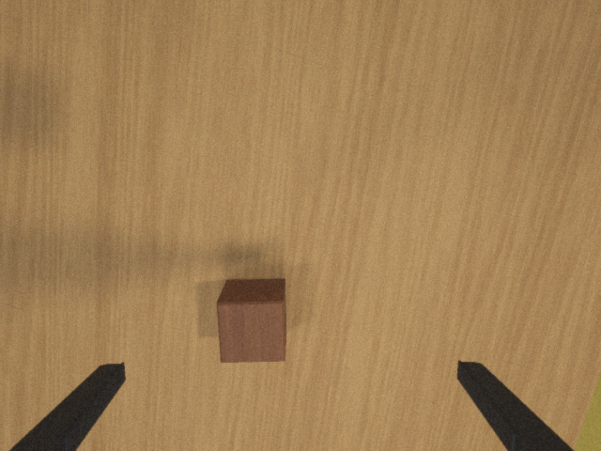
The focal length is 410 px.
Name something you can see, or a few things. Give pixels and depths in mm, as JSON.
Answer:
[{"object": "cube", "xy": [253, 320], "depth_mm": 213}]

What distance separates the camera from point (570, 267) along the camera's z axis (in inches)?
9.66

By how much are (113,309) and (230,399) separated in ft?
0.302

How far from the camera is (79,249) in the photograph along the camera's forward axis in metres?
0.239

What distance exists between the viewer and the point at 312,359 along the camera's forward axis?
0.257 metres

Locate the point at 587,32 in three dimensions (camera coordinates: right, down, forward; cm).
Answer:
(15.0, -10.1, 21.6)

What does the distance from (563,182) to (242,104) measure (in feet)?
0.607

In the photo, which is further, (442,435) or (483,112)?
(442,435)

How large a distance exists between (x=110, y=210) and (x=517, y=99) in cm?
23.3

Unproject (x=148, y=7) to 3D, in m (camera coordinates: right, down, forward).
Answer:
(-0.077, -0.111, 0.210)

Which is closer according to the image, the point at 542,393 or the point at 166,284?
the point at 166,284

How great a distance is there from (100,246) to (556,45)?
10.76 inches

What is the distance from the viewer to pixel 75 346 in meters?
0.253

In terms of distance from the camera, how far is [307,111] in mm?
223

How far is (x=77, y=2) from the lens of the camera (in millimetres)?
209

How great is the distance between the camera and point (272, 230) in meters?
0.238

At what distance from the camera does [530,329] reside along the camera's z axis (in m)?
0.254

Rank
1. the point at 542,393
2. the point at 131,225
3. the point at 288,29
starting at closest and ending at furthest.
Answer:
1. the point at 288,29
2. the point at 131,225
3. the point at 542,393
